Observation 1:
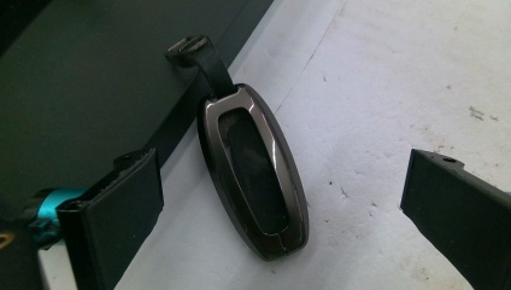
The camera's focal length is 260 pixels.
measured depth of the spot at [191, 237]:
13.8 centimetres.
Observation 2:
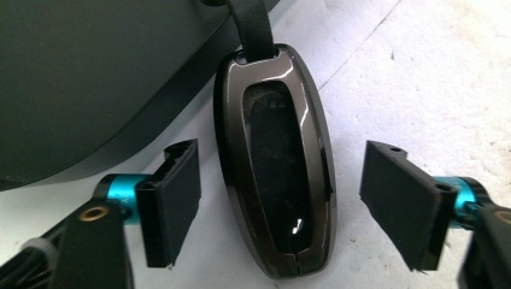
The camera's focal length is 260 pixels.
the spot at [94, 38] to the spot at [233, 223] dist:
10.4 centimetres.
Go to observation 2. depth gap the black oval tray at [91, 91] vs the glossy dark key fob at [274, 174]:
3.2 centimetres.
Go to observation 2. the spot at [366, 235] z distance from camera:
11.2 centimetres.
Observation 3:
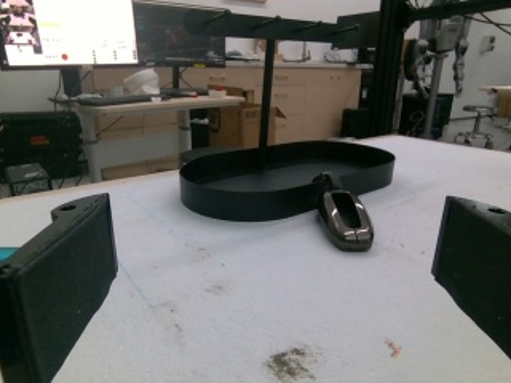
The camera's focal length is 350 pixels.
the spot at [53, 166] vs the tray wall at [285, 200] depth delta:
214.9 centimetres.
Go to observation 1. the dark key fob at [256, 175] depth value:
12.6 centimetres.
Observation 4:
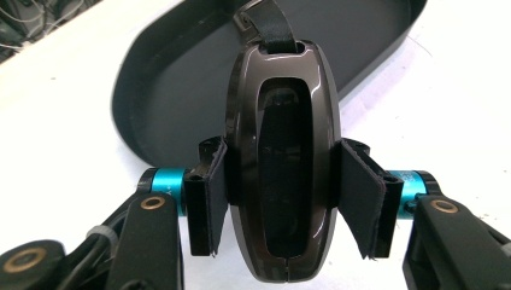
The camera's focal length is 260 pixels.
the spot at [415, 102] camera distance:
21.5 centimetres.
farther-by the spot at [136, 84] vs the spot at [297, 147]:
15.0 centimetres.
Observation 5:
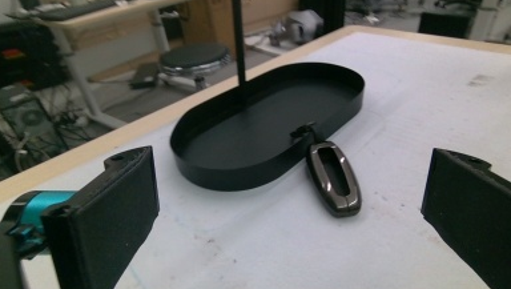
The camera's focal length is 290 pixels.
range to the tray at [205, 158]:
34.4 centimetres.
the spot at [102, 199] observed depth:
6.4 centimetres.
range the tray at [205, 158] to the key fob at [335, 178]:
15.4 centimetres.
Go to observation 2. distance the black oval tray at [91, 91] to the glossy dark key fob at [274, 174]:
9.2 centimetres.
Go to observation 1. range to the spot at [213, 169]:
12.8 centimetres.
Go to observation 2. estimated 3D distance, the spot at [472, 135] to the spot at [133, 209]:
13.6 centimetres.
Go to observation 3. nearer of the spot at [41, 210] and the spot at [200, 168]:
The spot at [41, 210].
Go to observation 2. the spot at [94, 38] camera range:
11.7 centimetres.
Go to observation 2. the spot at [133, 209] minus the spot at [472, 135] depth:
-4.6 centimetres.
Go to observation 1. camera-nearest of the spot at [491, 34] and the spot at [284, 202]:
The spot at [284, 202].
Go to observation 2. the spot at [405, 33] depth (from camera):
11.6 centimetres.
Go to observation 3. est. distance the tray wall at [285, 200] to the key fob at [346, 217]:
5.9 centimetres.
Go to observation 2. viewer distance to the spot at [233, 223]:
11.3 centimetres.
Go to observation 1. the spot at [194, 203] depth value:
14.3 centimetres.
